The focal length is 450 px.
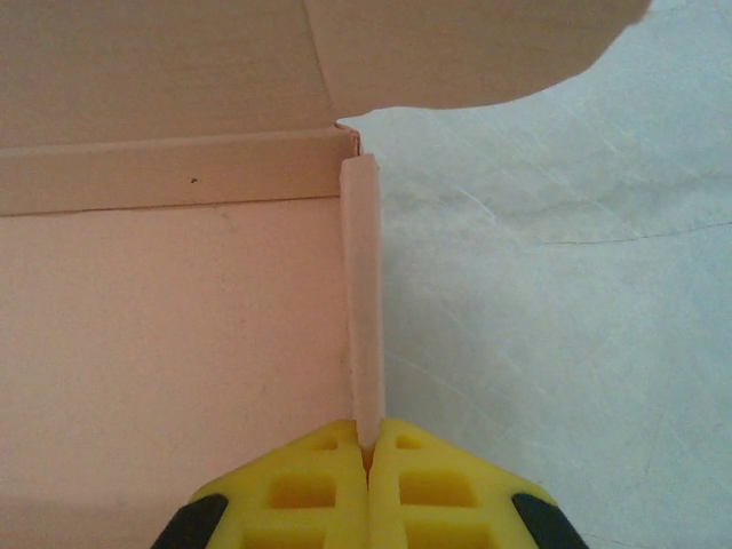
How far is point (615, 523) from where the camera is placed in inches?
5.33

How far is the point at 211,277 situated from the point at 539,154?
114mm

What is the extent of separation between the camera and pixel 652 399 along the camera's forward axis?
138 mm

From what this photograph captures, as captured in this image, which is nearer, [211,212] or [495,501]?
[495,501]

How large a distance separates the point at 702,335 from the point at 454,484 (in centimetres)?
11.4

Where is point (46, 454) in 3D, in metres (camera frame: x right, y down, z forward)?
(-0.090, 0.051, 0.127)

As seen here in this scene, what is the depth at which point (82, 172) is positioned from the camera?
10.9 centimetres

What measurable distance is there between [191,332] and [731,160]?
0.571 ft

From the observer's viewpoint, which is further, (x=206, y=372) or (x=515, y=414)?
(x=515, y=414)

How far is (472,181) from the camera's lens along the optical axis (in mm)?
154

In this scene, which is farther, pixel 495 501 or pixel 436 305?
pixel 436 305

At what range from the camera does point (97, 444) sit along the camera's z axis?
0.410 ft

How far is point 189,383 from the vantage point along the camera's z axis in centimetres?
12.3

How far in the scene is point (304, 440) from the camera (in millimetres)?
81

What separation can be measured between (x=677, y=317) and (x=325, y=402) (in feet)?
0.368

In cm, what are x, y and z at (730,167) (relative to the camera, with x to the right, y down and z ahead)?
(11.8, -3.5, 14.2)

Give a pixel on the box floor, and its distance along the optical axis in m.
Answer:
(172, 343), 0.124 m

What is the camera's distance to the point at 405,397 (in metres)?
0.149
